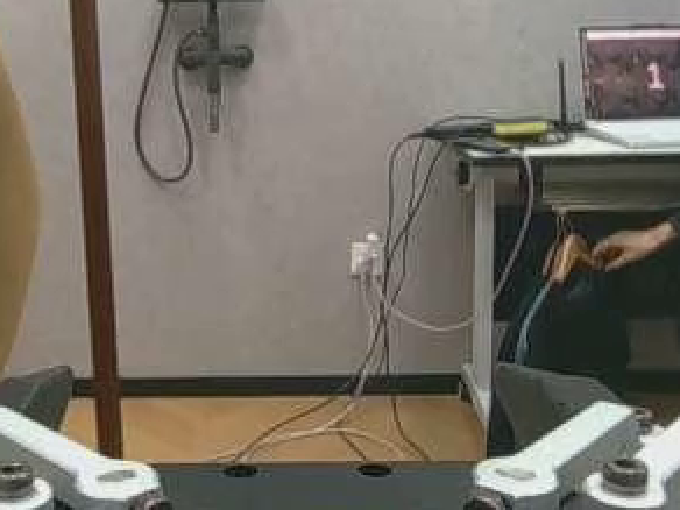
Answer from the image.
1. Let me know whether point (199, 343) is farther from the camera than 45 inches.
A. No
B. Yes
B. Yes
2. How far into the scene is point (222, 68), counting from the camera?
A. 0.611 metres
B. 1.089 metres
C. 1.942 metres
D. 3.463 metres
C. 1.942 metres
